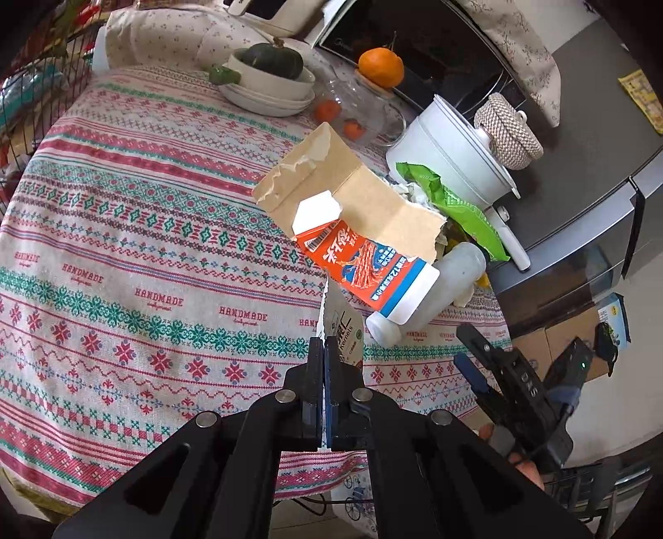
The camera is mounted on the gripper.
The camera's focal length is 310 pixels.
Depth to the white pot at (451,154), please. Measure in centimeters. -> 38.6
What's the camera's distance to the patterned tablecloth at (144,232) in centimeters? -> 20.2
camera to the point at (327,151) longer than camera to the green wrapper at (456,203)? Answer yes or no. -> no
